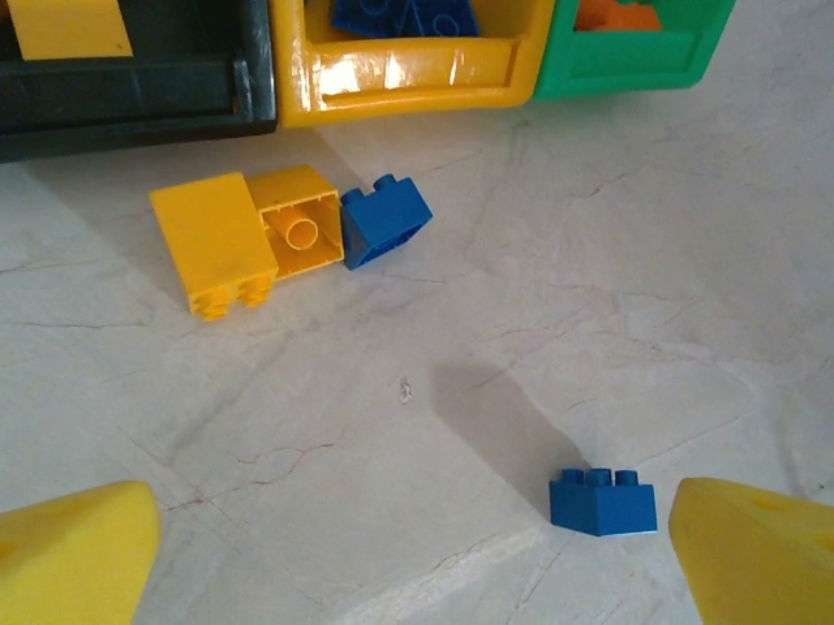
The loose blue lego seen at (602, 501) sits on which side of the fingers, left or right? Right
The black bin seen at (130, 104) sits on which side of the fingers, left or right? Left
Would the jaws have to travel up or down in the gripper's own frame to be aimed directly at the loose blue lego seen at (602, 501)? Down
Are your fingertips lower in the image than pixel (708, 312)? Yes
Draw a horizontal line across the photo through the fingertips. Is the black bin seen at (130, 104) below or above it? Above
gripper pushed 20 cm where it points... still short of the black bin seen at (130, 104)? No
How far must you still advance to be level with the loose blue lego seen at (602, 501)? 8.4 cm
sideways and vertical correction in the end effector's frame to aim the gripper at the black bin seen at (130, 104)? 9.3 cm left and 6.1 cm up
